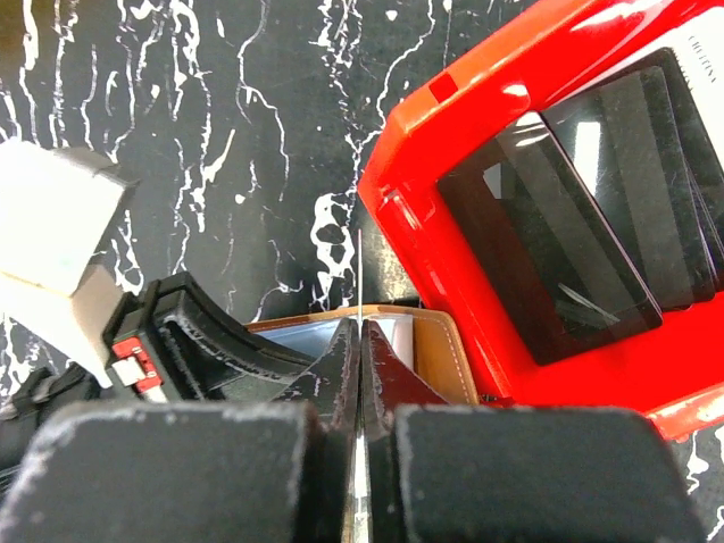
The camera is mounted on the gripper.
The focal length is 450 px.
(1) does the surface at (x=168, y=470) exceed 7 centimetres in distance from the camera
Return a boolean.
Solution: False
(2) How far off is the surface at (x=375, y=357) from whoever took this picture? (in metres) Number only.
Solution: 0.108
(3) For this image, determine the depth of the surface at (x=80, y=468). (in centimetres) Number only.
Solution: 3.2
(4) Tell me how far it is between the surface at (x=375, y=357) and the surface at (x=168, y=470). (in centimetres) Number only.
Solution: 7.9
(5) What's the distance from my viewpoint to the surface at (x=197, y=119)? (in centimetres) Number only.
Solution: 26.4
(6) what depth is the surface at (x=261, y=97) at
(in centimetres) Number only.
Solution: 24.5
